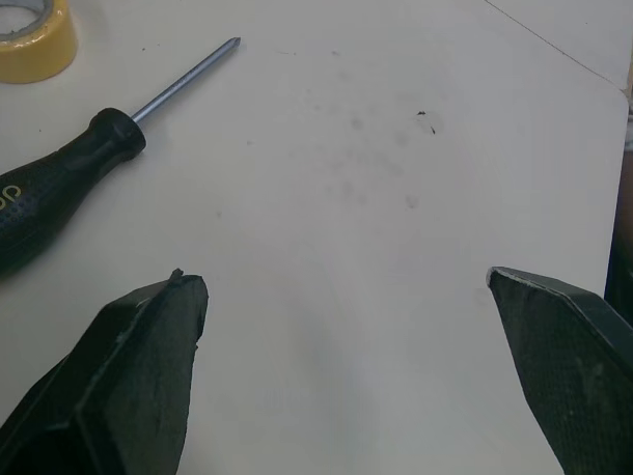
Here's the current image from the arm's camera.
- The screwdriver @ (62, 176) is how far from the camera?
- Somewhere near 14.1 centimetres.
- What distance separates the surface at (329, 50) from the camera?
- The depth is 21.0 centimetres.
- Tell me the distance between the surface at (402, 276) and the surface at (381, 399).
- Straight line: 5.3 centimetres.
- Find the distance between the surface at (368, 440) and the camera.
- The surface at (368, 440) sits about 14.9 centimetres away.
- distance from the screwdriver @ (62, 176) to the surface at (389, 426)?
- That's roughly 14.8 centimetres.
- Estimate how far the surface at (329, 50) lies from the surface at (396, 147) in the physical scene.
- Approximately 6.2 centimetres.
